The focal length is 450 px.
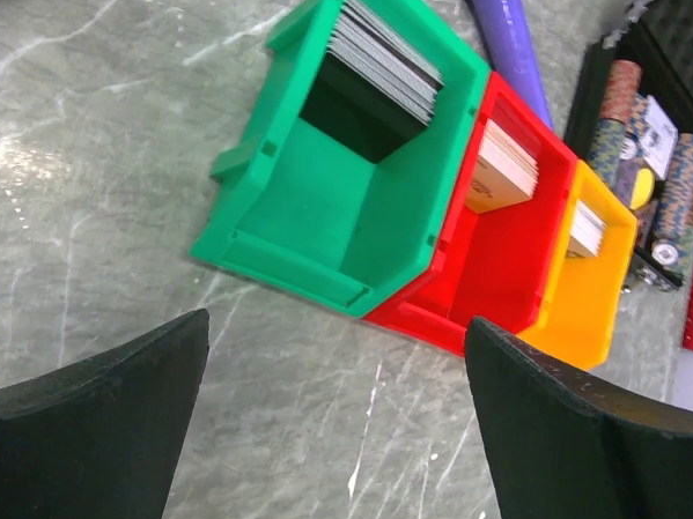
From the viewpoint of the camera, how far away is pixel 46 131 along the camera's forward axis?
0.751ft

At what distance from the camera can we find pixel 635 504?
60 millimetres

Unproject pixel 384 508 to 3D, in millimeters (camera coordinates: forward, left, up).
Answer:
(367, -32, -206)

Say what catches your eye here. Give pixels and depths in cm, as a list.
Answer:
- green plastic bin (296, 185): 30.6 cm

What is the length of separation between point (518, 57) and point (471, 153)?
157 millimetres

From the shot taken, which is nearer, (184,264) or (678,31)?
(184,264)

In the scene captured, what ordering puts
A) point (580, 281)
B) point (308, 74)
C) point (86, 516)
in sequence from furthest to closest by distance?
point (580, 281), point (308, 74), point (86, 516)

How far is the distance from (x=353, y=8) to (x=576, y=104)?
0.329 m

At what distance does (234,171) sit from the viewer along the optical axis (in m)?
0.243

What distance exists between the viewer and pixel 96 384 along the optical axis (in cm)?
8.6

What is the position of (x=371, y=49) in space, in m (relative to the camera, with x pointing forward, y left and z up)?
(0.269, -0.015, 0.124)

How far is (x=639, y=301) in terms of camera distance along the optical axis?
0.603 meters

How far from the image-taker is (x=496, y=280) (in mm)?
367

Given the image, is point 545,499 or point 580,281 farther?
point 580,281

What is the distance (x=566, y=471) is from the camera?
0.251ft

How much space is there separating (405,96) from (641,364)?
56.1 centimetres

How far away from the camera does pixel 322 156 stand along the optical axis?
1.037 feet

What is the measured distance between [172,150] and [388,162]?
0.477 feet
